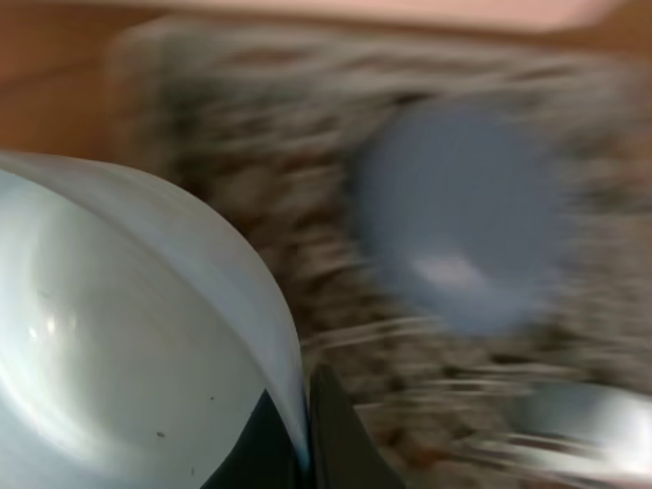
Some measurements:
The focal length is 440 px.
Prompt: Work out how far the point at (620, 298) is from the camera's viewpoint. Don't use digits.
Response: four hundred forty-three millimetres

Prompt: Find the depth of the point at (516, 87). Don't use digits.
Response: four hundred eighty-four millimetres

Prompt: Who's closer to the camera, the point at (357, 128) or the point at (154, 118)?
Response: the point at (154, 118)

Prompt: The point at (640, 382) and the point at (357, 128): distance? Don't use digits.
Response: three hundred fifty-two millimetres

